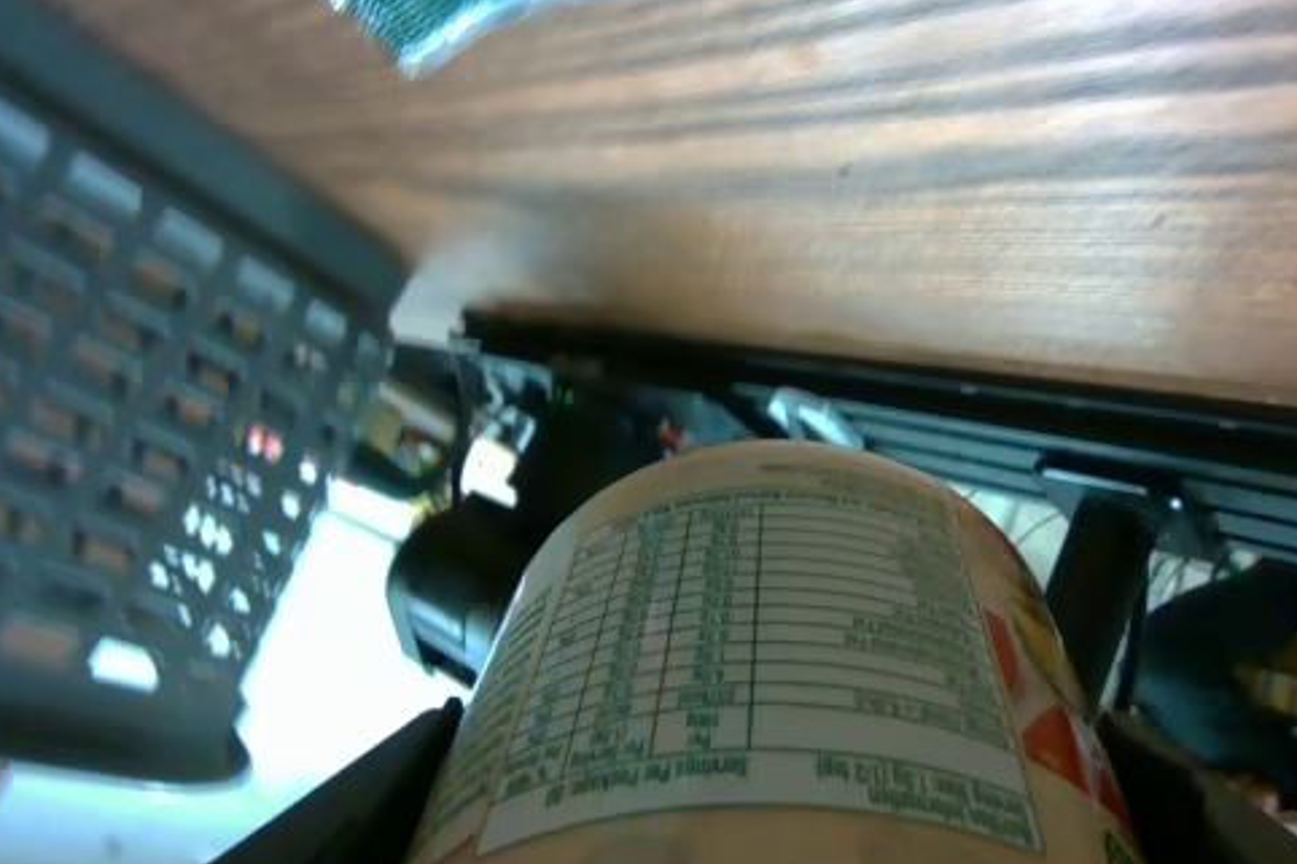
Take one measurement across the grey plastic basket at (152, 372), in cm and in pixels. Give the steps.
Actual span ≈ 26.8 cm
Edges: (157, 184), (157, 779)
Span in pixels = 779 - 184 = 595 px
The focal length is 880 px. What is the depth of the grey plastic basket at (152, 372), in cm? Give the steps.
Distance from the camera = focal length · actual span / span in pixels = 880 · 26.8 / 595 = 39.6 cm
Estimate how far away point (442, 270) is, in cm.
44.7
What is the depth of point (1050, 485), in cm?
26.7
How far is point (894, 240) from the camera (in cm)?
22.7
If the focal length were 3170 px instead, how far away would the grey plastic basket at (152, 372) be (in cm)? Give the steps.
Distance from the camera = focal length · actual span / span in pixels = 3170 · 26.8 / 595 = 142.8 cm
